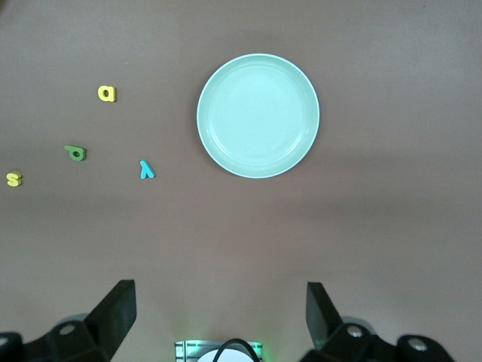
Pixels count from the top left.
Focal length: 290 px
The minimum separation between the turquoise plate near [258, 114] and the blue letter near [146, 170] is 10.8 cm.
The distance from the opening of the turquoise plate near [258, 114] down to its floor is 1.9 cm.
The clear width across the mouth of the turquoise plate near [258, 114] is 18.7 cm.
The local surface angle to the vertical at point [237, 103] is 88°.
